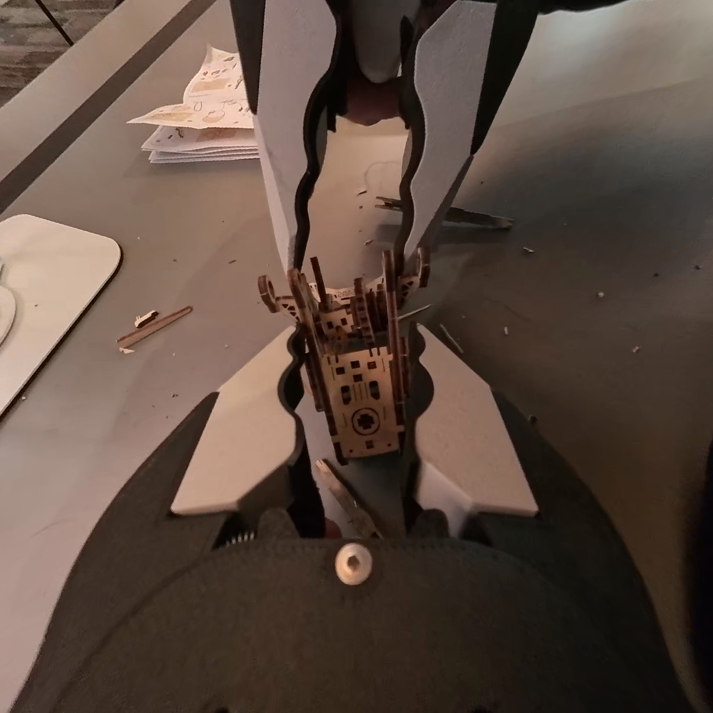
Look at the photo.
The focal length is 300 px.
**Question:** Tell me how far into the scene the wooden model at (358, 370) sits, measured from the camera. Report lengths in inches.
**Answer:** 5.4

**Question:** which one closer to camera, the spot at pixel (712, 406) or the spot at pixel (672, 99)?
**Answer:** spot at pixel (712, 406)

**Question:** What's the z-distance of the spot at pixel (567, 647) from the camera in inches?
**Answer:** 1.6

**Question:** I need to know which of the spot at pixel (93, 576) and the spot at pixel (674, 415) is farther from the camera.
**Answer:** spot at pixel (674, 415)

